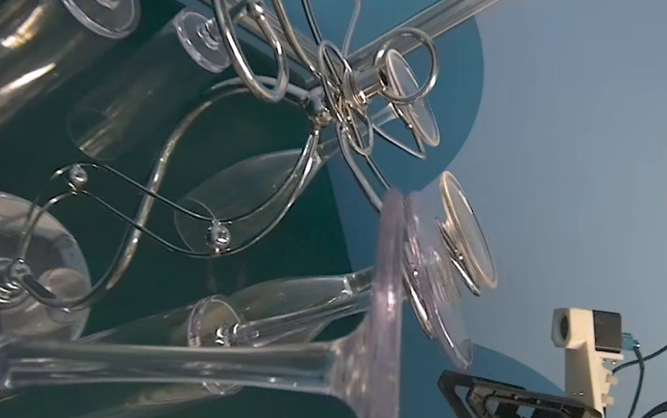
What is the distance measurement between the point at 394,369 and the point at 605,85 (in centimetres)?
77.9

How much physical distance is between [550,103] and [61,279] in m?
0.680

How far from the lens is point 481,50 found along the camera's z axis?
843mm

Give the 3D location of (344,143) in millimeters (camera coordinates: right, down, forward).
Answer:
(6, -29, 256)

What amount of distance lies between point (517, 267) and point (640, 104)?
0.281 meters

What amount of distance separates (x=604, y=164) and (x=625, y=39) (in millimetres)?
174

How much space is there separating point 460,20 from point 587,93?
0.800 ft

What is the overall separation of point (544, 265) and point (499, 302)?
8.6 cm

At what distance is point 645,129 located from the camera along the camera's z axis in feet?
2.304

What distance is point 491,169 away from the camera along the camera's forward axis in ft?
2.676

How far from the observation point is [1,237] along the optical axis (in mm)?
405

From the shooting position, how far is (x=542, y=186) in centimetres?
77.1

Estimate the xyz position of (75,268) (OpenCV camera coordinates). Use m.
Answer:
(-0.207, 0.046, 0.442)

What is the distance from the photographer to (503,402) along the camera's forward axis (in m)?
0.403

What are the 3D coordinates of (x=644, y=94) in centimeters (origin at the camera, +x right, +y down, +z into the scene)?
(44.7, -15.1, 70.6)

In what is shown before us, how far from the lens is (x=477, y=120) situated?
0.835 metres

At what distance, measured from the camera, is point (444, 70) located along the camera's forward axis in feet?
2.864

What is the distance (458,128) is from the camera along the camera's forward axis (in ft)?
2.793
